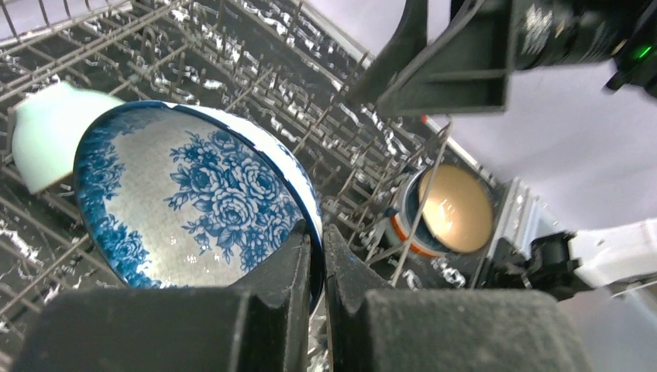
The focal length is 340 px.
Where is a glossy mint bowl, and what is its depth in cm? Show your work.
Pixel: (60, 110)
Edge pixels: (19, 171), (81, 89)
Size in the image = √((81 − 19)² + (171 − 89)²) = 103 px
Real size ≈ 8.6 cm
Distance from the camera = focal length × real size / size in the image = 340 × 8.6 / 103 = 28.4 cm
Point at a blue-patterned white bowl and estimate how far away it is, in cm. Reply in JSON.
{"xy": [194, 193], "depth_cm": 17.7}
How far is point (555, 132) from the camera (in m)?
0.659
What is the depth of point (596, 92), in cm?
58.4
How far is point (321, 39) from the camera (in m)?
0.695
